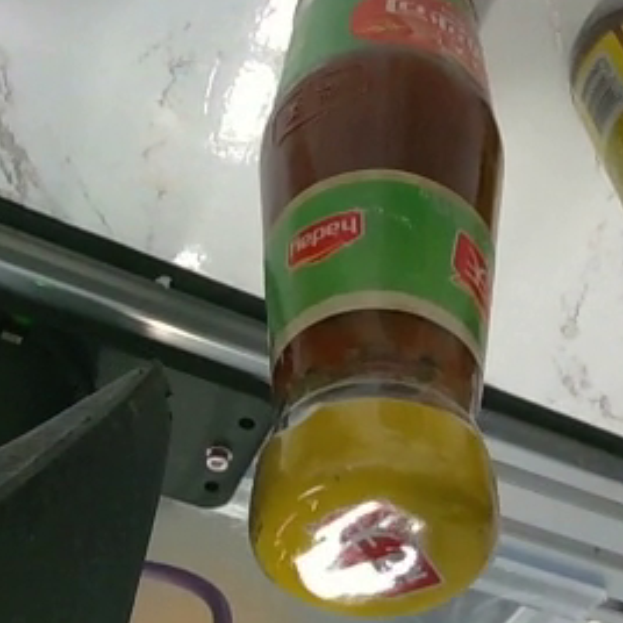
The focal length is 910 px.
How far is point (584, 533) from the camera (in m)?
0.412
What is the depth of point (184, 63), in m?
0.277
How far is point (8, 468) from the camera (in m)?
0.102
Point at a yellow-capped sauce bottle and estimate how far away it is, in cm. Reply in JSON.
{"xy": [373, 493], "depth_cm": 11.4}
